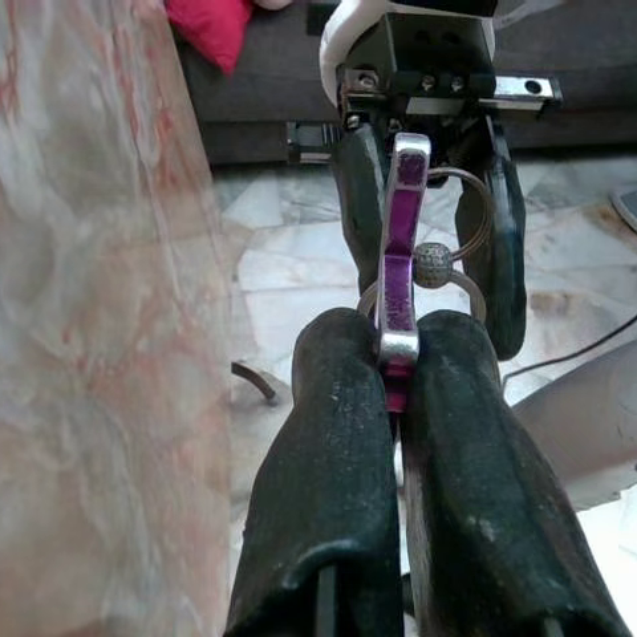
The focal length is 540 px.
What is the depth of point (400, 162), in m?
0.088
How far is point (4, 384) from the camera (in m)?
0.250
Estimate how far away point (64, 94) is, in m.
0.371
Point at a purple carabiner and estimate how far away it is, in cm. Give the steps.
Location: (412, 149)
Edges: (392, 411), (409, 135)
Apparent size = √((409 - 392)² + (411 - 135)²) = 277 px
Real size ≈ 4.5 cm
Distance = focal length · real size / apparent size = 540 · 4.5 / 277 = 8.8 cm
